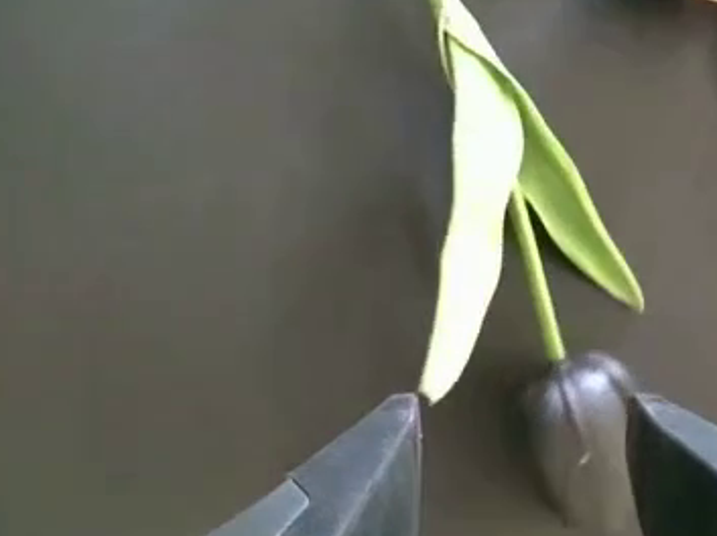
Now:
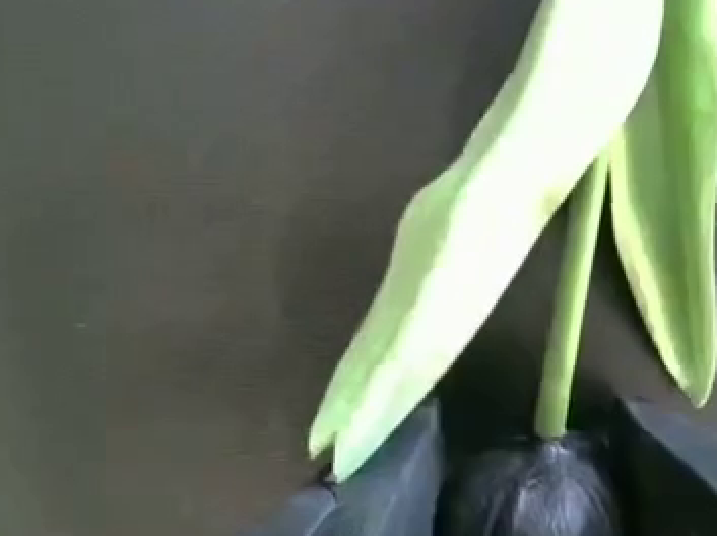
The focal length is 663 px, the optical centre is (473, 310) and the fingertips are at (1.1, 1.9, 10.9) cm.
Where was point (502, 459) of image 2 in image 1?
[535, 381]
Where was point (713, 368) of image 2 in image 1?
[637, 287]
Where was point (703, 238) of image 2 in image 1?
[592, 218]
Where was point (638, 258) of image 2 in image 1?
[564, 236]
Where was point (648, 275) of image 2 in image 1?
[573, 242]
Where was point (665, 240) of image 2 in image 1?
[574, 222]
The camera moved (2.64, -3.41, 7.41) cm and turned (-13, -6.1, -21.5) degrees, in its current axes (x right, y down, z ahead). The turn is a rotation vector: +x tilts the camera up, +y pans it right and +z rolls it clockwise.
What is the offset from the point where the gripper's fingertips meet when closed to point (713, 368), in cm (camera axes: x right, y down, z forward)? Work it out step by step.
Match in image 1: (637, 287)
Lens distortion: small
With the camera's turn undone = (637, 287) rotated by (13, 6.1, 21.5) degrees = (743, 213)
Parallax in y = 213 - 368 = -155 px
Pixels from centre = 213 - 310 = -97 px
Depth = (focal length * move down - pixels from centre * move ahead) / parallax = (663 * (-3.41) - (-97) * 7.41) / (-155) = (-2260.83 - (-718.77)) / (-155) = -1542.06 / (-155) = 9.9 cm
Right of the camera = (x - centre x) * depth / focal length = (713 - 473) * 9.9 / 663 = 3.6 cm
Down from the camera = (y - centre y) * depth / focal length = (368 - 310) * 9.9 / 663 = 0.9 cm
From the fingertips = (right, down, depth) - fingertips = (3.6, 0.9, 9.9) - (1.1, 1.9, 10.9) = (2.5, -1.0, -1.0) cm
Between the fingers? maybe
